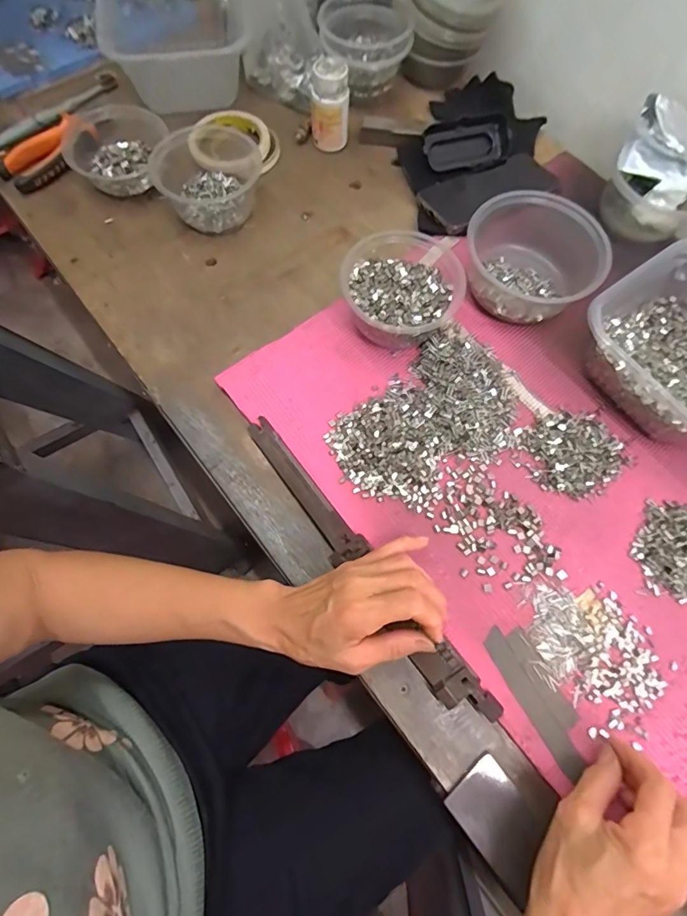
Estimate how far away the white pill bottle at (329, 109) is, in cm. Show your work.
Edge pixels: (329, 54), (329, 152)
True span ≈ 11.9 cm
Apparent span = 152 − 54 = 98 px
Focal length ≈ 470 px
Distance from the camera = focal length × true span ÷ apparent span = 470 × 11.9 ÷ 98 = 57.1 cm
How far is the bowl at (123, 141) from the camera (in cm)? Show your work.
Edge pixels: (65, 134), (167, 134)
True span ≈ 12.0 cm
Apparent span = 167 − 65 = 102 px
Distance from the camera = focal length × true span ÷ apparent span = 470 × 12.0 ÷ 102 = 55.3 cm
